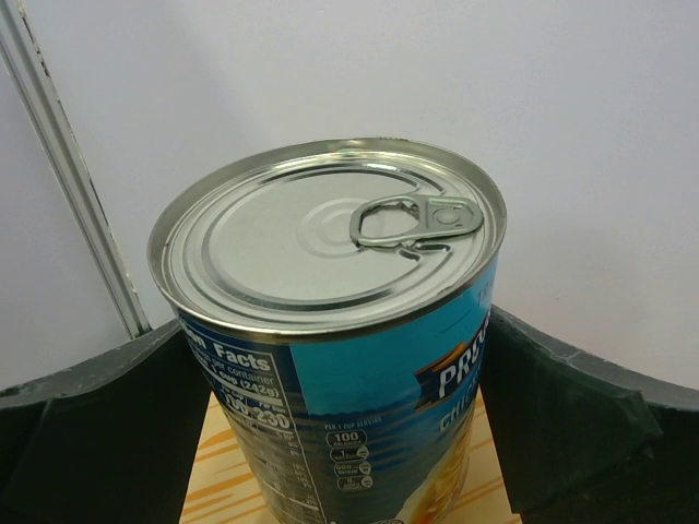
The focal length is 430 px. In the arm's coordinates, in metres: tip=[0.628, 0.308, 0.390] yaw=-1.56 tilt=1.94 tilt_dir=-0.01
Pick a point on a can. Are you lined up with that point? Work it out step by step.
Can: at (329, 250)
Going straight down, the gripper lands at: (344, 311)
Error right in the picture ~ -0.001 m
Error up in the picture ~ -0.039 m, ignoring height (the point only appears above the landing spot because of the viewpoint)
Picture right, in the arm's axes = (cos(yaw), sin(yaw)) = (cos(-1.56), sin(-1.56)) = (0.011, -1.000)
Picture up, in the arm's axes = (-sin(yaw), cos(yaw)) = (1.000, 0.011)
Move = error right * picture right + error up * picture up = -0.001 * (0.011, -1.000) + (-0.039) * (1.000, 0.011) = (-0.039, 0.001) m
New position = tip + move = (0.628, 0.308) + (-0.039, 0.001) = (0.589, 0.309) m
Distance to move = sqrt((-0.039)**2 + 0.001**2) = 0.039 m
Lined up (within 0.02 m)? 0.039 >= 0.02, so no
